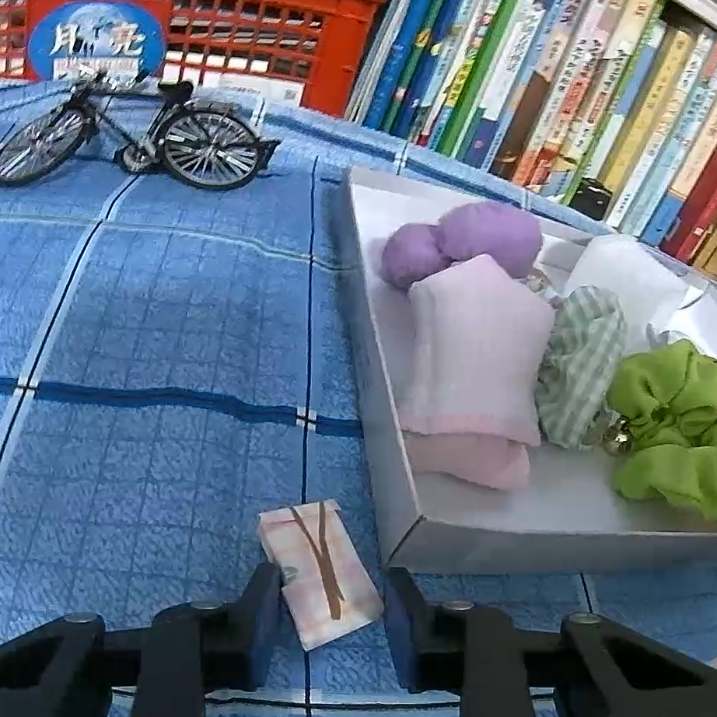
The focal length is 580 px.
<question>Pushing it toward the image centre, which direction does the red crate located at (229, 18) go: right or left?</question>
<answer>right</answer>
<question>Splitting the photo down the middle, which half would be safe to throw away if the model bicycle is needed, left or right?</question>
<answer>right</answer>
